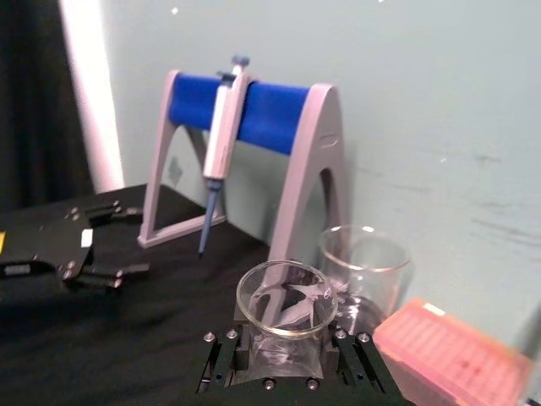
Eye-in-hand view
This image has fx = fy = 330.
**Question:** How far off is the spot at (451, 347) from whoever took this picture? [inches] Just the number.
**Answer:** 12

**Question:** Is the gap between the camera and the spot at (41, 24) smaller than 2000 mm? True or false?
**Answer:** True

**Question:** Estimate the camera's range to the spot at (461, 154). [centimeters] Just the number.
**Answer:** 32

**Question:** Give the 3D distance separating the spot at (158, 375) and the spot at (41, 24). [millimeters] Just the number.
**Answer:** 885

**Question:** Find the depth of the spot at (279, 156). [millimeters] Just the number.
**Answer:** 511

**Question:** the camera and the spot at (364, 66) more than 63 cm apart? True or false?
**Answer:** False

